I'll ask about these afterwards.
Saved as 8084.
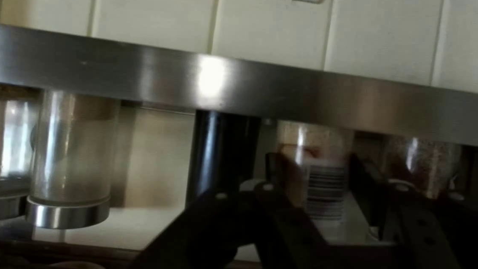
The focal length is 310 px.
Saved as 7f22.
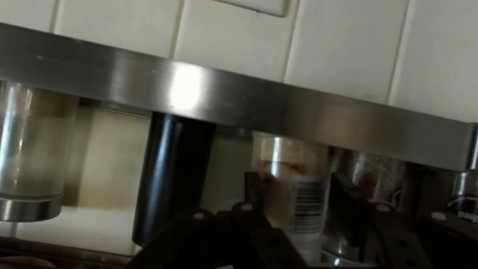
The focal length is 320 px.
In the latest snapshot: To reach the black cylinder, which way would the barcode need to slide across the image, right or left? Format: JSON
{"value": "left"}
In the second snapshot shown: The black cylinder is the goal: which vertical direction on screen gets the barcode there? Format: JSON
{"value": "up"}
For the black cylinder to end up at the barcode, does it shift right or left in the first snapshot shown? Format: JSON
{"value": "right"}
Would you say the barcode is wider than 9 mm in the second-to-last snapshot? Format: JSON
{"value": true}
